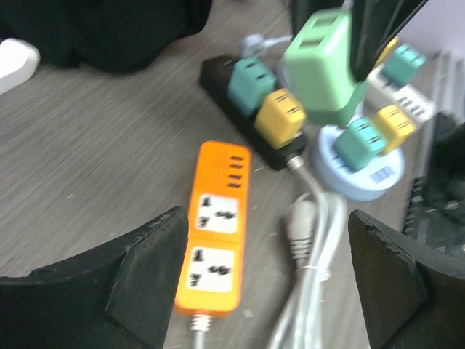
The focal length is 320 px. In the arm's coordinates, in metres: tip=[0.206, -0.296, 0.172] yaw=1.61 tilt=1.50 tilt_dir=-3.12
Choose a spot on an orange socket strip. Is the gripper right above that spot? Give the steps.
Orange socket strip: pixel (211, 274)
Going straight down, the gripper lands at: (224, 287)
Offset right in the image ≈ -0.012 m
Offset up in the image ≈ 0.009 m
Image right, in the arm's axes = (cos(yaw), sin(yaw)) = (cos(1.61), sin(1.61)) = (-0.039, 0.999)
Image up, in the arm's axes = (-sin(yaw), cos(yaw)) = (-0.999, -0.039)
Move = offset right × image right + offset up × image up = -0.012 × (-0.039, 0.999) + 0.009 × (-0.999, -0.039) = (-0.009, -0.012) m
New position = tip + move = (0.206, -0.296) + (-0.009, -0.012) = (0.197, -0.308) m
Length of the move = √((-0.009)² + (-0.012)²) = 0.015 m
Lined up (within 0.02 m)? 0.015 < 0.02, so yes
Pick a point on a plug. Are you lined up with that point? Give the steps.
Plug: pixel (359, 145)
Going straight down, the gripper lands at: (224, 287)
Offset right in the image ≈ 0.118 m
Offset up in the image ≈ 0.141 m
Image right, in the arm's axes = (cos(yaw), sin(yaw)) = (cos(1.61), sin(1.61)) = (-0.039, 0.999)
Image up, in the arm's axes = (-sin(yaw), cos(yaw)) = (-0.999, -0.039)
Move = offset right × image right + offset up × image up = 0.118 × (-0.039, 0.999) + 0.141 × (-0.999, -0.039) = (-0.145, 0.112) m
New position = tip + move = (0.206, -0.296) + (-0.145, 0.112) = (0.061, -0.184) m
Length of the move = √((-0.145)² + 0.112²) = 0.183 m
Lined up (within 0.02 m)? 0.183 ≥ 0.02, so no
